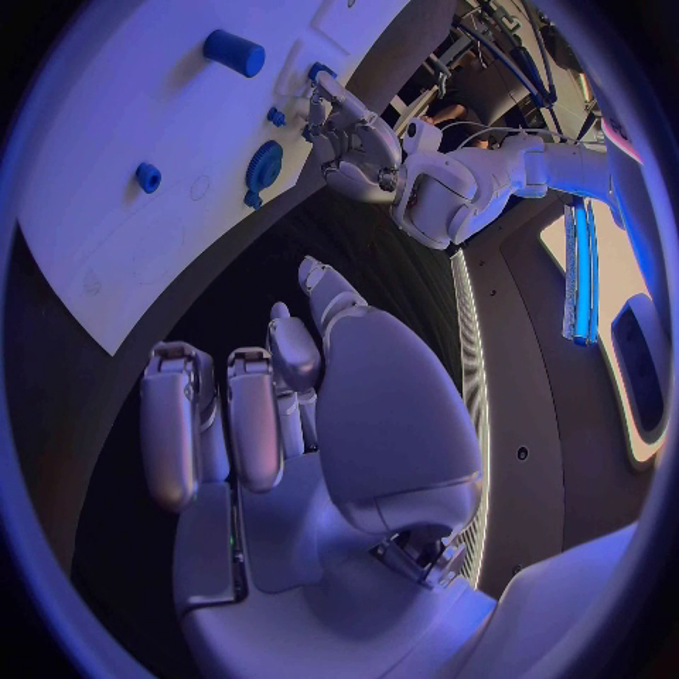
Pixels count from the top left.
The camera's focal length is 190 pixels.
Input: Range to the spot at (484, 260)? Roughly is fine.
Output: 205 cm
Input: What depth does the camera see the spot at (495, 235) at? Roughly is fine.
Output: 203 cm
Input: Estimate the distance from the camera to the spot at (420, 269). Roughly is fine.
Output: 164 cm
Input: Compute the depth of the spot at (461, 268) in camera coordinates. Roughly is fine.
Output: 237 cm
